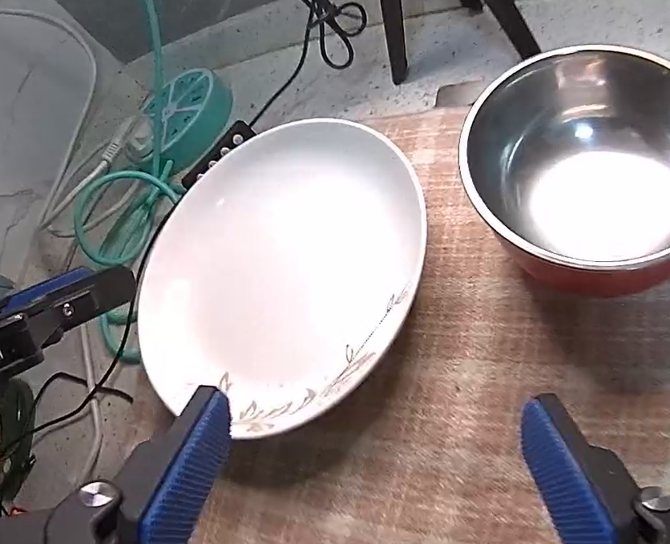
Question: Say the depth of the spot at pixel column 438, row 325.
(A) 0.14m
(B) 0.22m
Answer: B

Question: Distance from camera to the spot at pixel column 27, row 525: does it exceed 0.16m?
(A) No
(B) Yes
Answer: A

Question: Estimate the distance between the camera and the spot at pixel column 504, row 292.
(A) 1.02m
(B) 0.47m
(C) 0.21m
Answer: C

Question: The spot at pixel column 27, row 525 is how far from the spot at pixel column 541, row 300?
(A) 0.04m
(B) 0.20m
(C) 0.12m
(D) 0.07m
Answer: B

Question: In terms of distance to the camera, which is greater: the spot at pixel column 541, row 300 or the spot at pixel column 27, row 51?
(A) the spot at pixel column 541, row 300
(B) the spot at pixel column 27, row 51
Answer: B

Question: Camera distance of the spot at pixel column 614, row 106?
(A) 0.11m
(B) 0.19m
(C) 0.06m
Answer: B

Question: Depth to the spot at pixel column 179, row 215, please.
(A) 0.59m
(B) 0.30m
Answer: B

